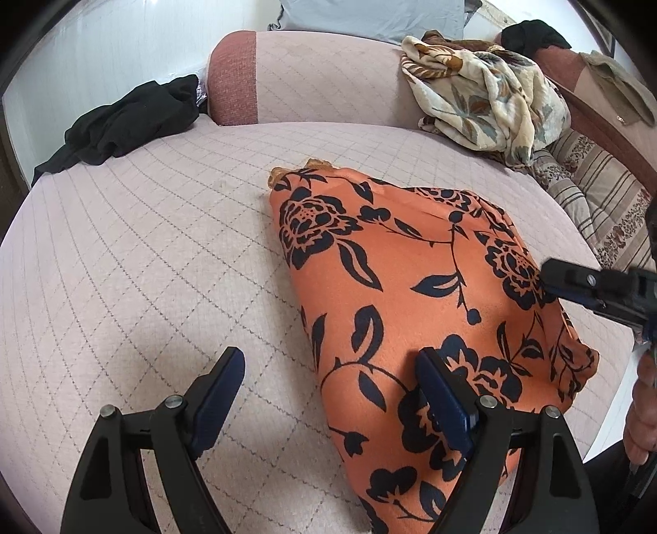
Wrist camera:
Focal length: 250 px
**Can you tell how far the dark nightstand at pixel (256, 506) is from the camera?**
No dark nightstand in view, so I can't say.

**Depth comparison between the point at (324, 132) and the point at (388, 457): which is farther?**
The point at (324, 132).

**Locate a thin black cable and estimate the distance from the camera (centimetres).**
I don't see a thin black cable.

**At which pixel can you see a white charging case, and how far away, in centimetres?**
The camera can't see the white charging case from here.

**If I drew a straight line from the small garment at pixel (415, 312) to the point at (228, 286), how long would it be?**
14.3cm.

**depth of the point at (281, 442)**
13.4cm.

